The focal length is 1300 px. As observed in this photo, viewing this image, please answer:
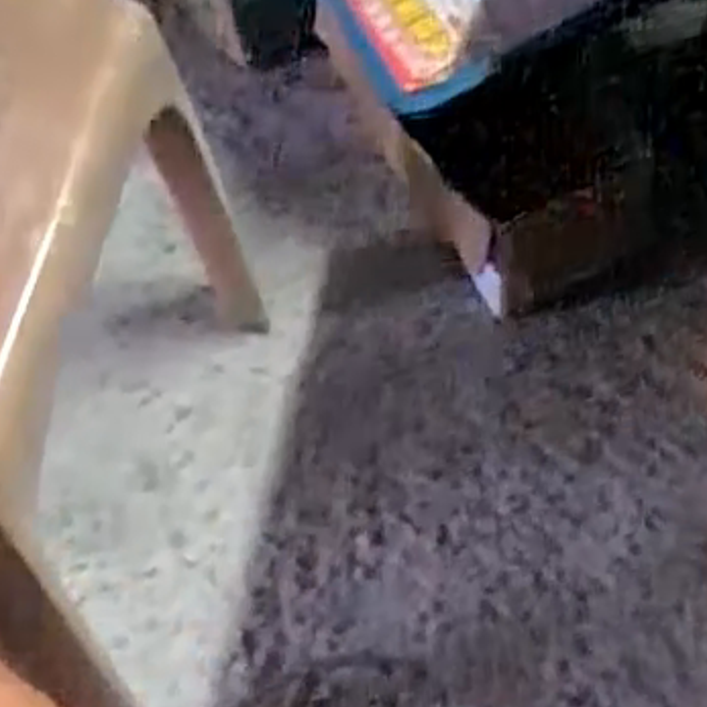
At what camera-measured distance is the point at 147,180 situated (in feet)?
3.555

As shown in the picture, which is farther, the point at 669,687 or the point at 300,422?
the point at 300,422

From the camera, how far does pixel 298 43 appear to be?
1.130 meters

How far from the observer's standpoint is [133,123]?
2.212 ft

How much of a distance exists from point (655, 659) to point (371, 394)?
0.288 m

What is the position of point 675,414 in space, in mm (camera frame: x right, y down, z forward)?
(242, 46, 971)

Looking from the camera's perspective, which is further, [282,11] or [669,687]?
[282,11]

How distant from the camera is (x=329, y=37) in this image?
1100 mm

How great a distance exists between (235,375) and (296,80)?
28.9 cm

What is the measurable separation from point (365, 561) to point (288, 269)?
28.2 centimetres

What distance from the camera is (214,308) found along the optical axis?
109.6 centimetres

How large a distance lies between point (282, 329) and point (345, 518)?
0.623ft

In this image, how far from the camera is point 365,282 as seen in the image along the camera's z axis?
109.8cm

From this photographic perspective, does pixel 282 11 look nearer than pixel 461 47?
No

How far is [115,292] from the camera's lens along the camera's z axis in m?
1.101

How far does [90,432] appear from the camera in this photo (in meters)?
1.033

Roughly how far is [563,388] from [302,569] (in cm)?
24.3

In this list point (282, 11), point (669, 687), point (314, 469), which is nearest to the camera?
point (669, 687)

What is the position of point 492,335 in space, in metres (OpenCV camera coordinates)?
(0.110, -0.015, 1.032)

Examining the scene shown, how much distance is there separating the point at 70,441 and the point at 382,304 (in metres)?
0.269

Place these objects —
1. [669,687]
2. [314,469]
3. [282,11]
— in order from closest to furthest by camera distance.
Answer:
[669,687] → [314,469] → [282,11]

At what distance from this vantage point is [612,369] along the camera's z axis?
1.007m

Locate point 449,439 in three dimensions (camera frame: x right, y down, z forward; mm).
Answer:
(73, 65, 995)
